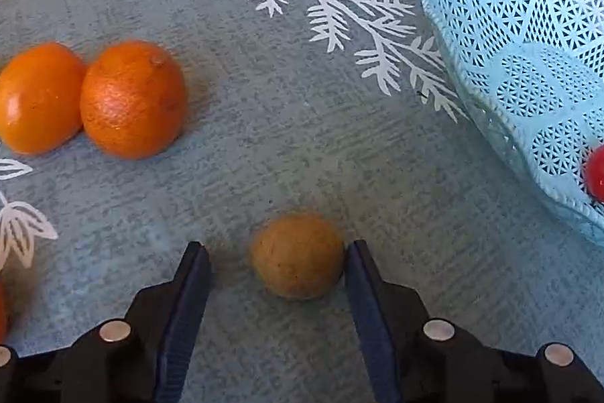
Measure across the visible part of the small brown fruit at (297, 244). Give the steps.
True size ≈ 2.6 cm
Edge pixels: (297, 212), (297, 300)
Apparent size = 300 - 212 = 88 px
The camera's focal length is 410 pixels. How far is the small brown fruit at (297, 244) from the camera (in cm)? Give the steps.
Depth = focal length * true size / apparent size = 410 * 2.6 / 88 = 12.1 cm
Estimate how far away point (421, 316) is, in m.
0.08
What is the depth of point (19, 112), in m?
0.12
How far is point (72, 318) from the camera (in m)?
0.11
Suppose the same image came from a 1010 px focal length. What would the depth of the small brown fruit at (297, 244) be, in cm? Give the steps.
Depth = focal length * true size / apparent size = 1010 * 2.6 / 88 = 29.8 cm
